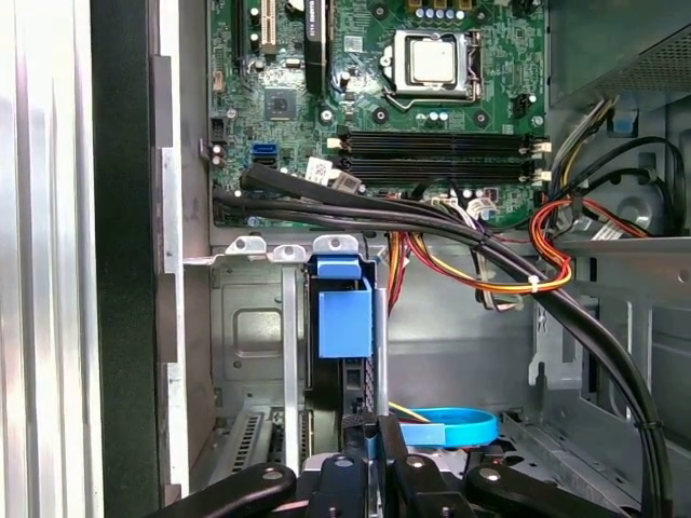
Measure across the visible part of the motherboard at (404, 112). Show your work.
Real size ≈ 24.8 cm
Edge pixels: (209, 112), (544, 112)
Size in pixels = 544 - 209 = 335 px
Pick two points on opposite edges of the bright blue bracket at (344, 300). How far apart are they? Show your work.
Real size ≈ 4.0 cm
Edge pixels: (344, 255), (346, 357)
Size in pixels = √((346 - 344)² + (357 - 255)²) = 102 px
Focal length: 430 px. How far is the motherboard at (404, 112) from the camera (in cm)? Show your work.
Distance from the camera = focal length · real size / size in pixels = 430 · 24.8 / 335 = 31.8 cm
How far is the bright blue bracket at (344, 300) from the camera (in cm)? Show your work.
Distance from the camera = focal length · real size / size in pixels = 430 · 4.0 / 102 = 16.9 cm
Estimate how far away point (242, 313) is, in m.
0.319
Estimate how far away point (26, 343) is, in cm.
30.9
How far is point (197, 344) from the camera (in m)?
0.272
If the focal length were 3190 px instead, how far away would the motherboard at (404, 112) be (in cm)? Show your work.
Distance from the camera = focal length · real size / size in pixels = 3190 · 24.8 / 335 = 236.2 cm
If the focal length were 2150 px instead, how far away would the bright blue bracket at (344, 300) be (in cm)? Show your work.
Distance from the camera = focal length · real size / size in pixels = 2150 · 4.0 / 102 = 84.3 cm
